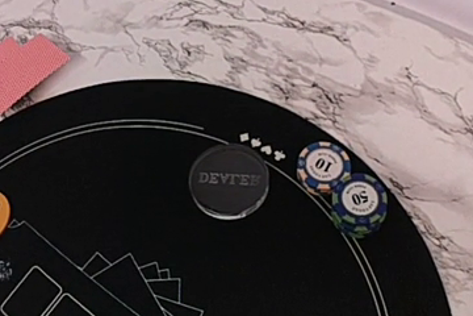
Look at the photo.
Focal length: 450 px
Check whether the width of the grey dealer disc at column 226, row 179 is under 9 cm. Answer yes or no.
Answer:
Yes.
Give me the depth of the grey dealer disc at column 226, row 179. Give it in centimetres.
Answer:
The camera is 33.9 cm from the grey dealer disc at column 226, row 179.
